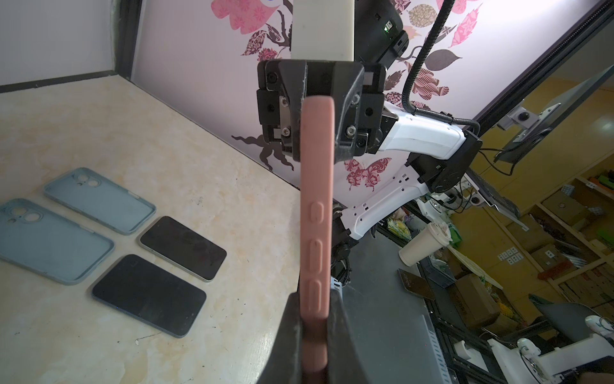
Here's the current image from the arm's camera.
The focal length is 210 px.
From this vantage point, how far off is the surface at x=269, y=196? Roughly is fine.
About 68 cm

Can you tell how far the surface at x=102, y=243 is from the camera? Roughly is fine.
About 36 cm

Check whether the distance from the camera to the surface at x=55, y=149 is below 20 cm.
No

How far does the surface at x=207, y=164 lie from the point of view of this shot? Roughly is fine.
About 62 cm

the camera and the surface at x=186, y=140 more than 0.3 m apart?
Yes

